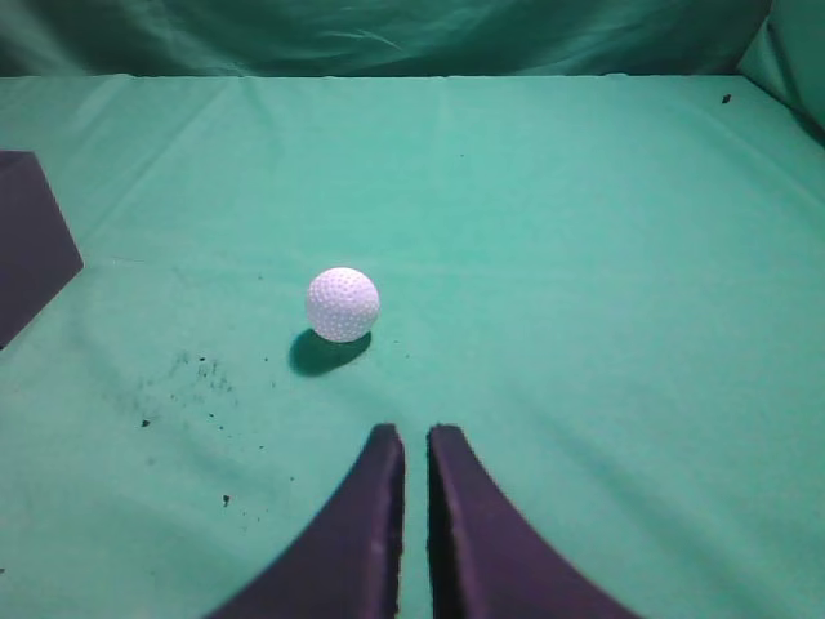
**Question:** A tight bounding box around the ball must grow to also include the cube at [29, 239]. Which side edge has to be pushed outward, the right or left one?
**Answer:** left

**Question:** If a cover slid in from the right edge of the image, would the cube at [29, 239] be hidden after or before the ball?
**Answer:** after

